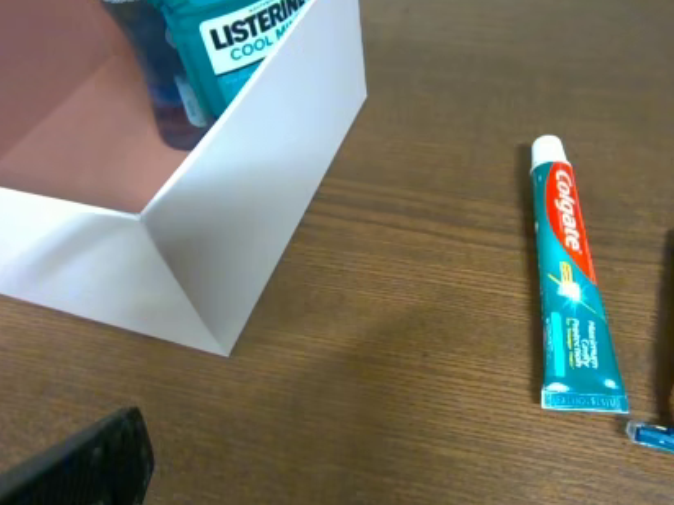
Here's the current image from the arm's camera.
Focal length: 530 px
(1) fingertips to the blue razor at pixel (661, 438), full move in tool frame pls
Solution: 9.5 centimetres right, then 7.6 centimetres down, then 7.6 centimetres forward
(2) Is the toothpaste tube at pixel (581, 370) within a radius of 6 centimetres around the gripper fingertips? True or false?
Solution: false
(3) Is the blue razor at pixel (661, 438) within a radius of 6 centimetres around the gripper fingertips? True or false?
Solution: false
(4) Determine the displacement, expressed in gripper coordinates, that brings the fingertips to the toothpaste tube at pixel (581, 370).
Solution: 7.0 centimetres right, then 6.2 centimetres down, then 9.9 centimetres forward
